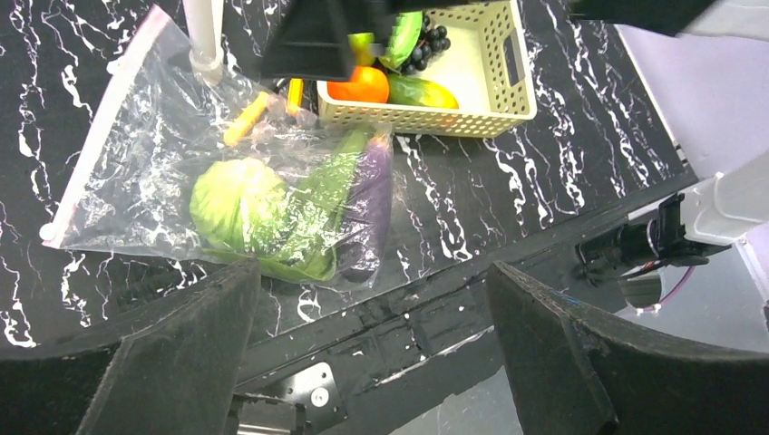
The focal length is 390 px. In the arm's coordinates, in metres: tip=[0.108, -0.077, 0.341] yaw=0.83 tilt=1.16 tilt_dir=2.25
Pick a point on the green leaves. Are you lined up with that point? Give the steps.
Green leaves: at (313, 213)
Where the gripper would land, going straight down: (285, 305)
Offset right in the image ≈ 0.018 m
Offset up in the image ≈ 0.095 m
Image right, in the arm's axes = (cos(yaw), sin(yaw)) = (cos(0.83), sin(0.83)) = (0.675, 0.738)
Image up, in the arm's axes = (-sin(yaw), cos(yaw)) = (-0.738, 0.675)
Move = offset right × image right + offset up × image up = 0.018 × (0.675, 0.738) + 0.095 × (-0.738, 0.675) = (-0.058, 0.077) m
Goal = tip + move = (0.108, -0.077) + (-0.058, 0.077) = (0.050, 0.000) m
Length of the move = √((-0.058)² + 0.077²) = 0.096 m
Lined up (within 0.02 m)? 0.096 ≥ 0.02, so no
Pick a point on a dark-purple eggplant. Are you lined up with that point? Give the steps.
Dark-purple eggplant: at (367, 204)
Where the gripper would land, going straight down: (285, 305)
Offset right in the image ≈ 0.076 m
Offset up in the image ≈ 0.108 m
Image right, in the arm's axes = (cos(yaw), sin(yaw)) = (cos(0.83), sin(0.83)) = (0.675, 0.738)
Image up, in the arm's axes = (-sin(yaw), cos(yaw)) = (-0.738, 0.675)
Move = offset right × image right + offset up × image up = 0.076 × (0.675, 0.738) + 0.108 × (-0.738, 0.675) = (-0.028, 0.129) m
Goal = tip + move = (0.108, -0.077) + (-0.028, 0.129) = (0.080, 0.052) m
Length of the move = √((-0.028)² + 0.129²) = 0.132 m
Lined up (within 0.02 m)? 0.132 ≥ 0.02, so no
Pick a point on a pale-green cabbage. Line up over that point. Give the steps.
Pale-green cabbage: at (238, 204)
Where the gripper would land, going straight down: (285, 305)
Offset right in the image ≈ -0.060 m
Offset up in the image ≈ 0.093 m
Image right, in the arm's axes = (cos(yaw), sin(yaw)) = (cos(0.83), sin(0.83)) = (0.675, 0.738)
Image up, in the arm's axes = (-sin(yaw), cos(yaw)) = (-0.738, 0.675)
Move = offset right × image right + offset up × image up = -0.060 × (0.675, 0.738) + 0.093 × (-0.738, 0.675) = (-0.109, 0.018) m
Goal = tip + move = (0.108, -0.077) + (-0.109, 0.018) = (-0.001, -0.059) m
Length of the move = √((-0.109)² + 0.018²) = 0.110 m
Already lined up (within 0.02 m)? 0.110 ≥ 0.02, so no
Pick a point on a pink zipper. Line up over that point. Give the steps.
Pink zipper: at (100, 118)
Where the gripper would land, going straight down: (285, 305)
Offset right in the image ≈ -0.198 m
Offset up in the image ≈ 0.177 m
Image right, in the arm's axes = (cos(yaw), sin(yaw)) = (cos(0.83), sin(0.83)) = (0.675, 0.738)
Image up, in the arm's axes = (-sin(yaw), cos(yaw)) = (-0.738, 0.675)
Move = offset right × image right + offset up × image up = -0.198 × (0.675, 0.738) + 0.177 × (-0.738, 0.675) = (-0.264, -0.027) m
Goal = tip + move = (0.108, -0.077) + (-0.264, -0.027) = (-0.156, -0.104) m
Length of the move = √((-0.264)² + (-0.027)²) = 0.265 m
Already lined up (within 0.02 m)? 0.265 ≥ 0.02, so no
